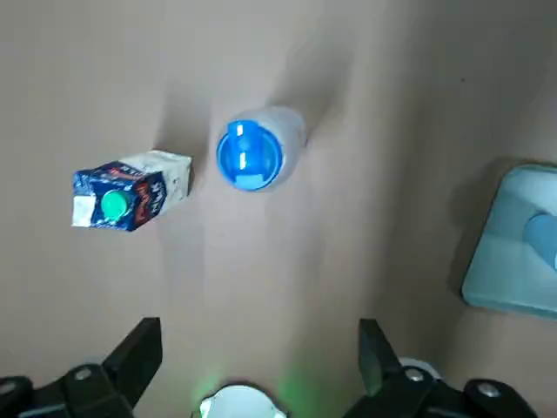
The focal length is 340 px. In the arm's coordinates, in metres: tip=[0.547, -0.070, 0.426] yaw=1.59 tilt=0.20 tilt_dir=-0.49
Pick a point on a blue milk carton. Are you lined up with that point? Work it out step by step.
Blue milk carton: at (118, 195)
Where the gripper would land: (303, 168)
Error right in the picture ≈ -0.224 m
Error up in the picture ≈ -0.006 m
Picture right, in the arm's axes = (cos(yaw), sin(yaw)) = (cos(1.59), sin(1.59)) = (-0.019, 1.000)
Picture up, in the arm's axes = (-sin(yaw), cos(yaw)) = (-1.000, -0.019)
Move = error right × picture right + error up × picture up = -0.224 × (-0.019, 1.000) + (-0.006) × (-1.000, -0.019) = (0.010, -0.224) m
New position = tip + move = (0.547, -0.070) + (0.010, -0.224) = (0.557, -0.294) m
Length of the move = √(0.010² + (-0.224)²) = 0.224 m
Lined up (within 0.02 m)? 0.224 ≥ 0.02, so no
